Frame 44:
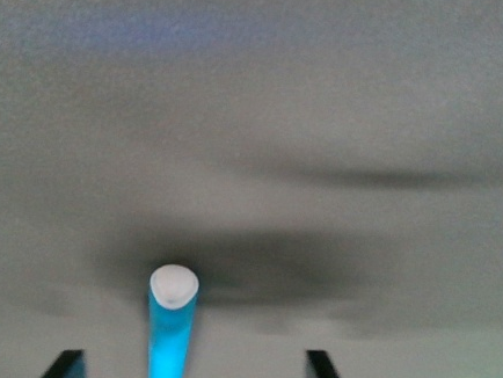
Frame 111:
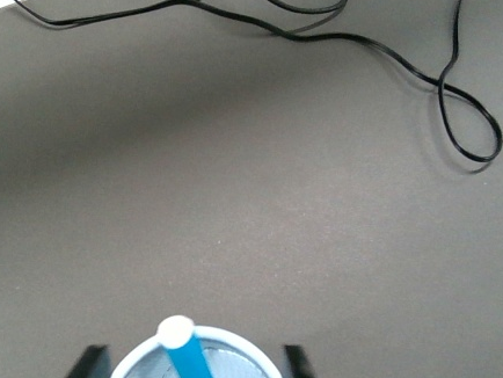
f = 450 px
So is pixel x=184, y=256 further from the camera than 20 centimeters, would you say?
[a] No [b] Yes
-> b
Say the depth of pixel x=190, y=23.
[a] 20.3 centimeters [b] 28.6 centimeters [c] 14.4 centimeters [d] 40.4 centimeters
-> d
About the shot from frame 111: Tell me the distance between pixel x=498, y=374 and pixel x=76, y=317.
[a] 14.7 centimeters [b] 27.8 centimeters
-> b
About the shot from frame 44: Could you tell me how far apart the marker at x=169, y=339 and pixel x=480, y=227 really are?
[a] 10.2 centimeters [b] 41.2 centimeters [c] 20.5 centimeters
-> a
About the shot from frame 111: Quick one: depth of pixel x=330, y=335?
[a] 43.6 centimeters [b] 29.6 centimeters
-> b
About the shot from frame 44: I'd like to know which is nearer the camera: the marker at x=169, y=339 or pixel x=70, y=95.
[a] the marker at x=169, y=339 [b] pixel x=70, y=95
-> b
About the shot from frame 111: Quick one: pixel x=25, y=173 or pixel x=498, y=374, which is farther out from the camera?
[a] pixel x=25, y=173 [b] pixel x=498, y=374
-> a
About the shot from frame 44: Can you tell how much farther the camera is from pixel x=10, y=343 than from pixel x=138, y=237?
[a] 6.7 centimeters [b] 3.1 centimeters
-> a
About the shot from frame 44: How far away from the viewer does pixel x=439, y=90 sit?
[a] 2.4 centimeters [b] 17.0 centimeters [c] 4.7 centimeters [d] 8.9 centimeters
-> d
